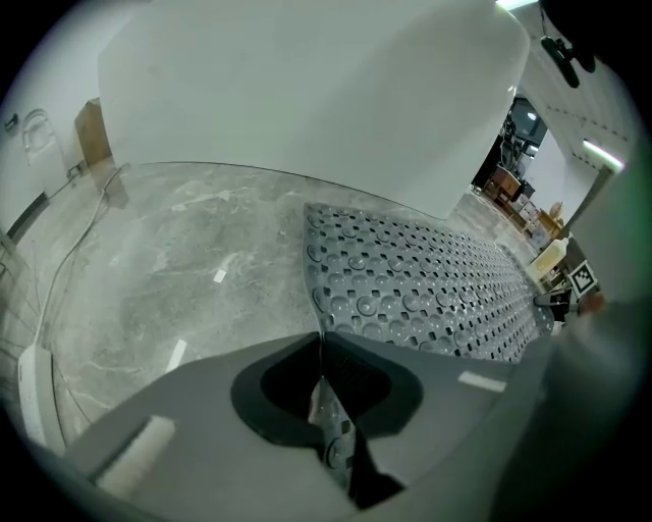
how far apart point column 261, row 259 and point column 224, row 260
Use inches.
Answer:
Roughly 1.7 inches.
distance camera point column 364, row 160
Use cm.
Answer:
The depth is 29.0 centimeters.
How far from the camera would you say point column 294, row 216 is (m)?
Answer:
I'd estimate 0.227 meters.
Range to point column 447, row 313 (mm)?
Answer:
I'd say 155 millimeters.
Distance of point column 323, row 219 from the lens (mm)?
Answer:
Its depth is about 223 millimeters.
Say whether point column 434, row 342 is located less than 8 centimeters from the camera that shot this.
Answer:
No.
